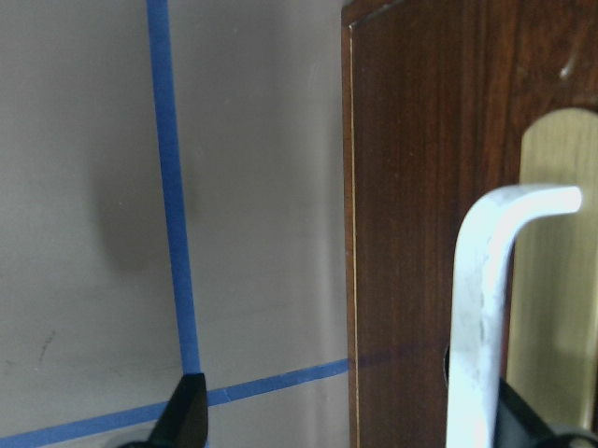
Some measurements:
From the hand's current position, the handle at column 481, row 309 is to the right.
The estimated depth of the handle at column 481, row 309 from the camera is 118mm.
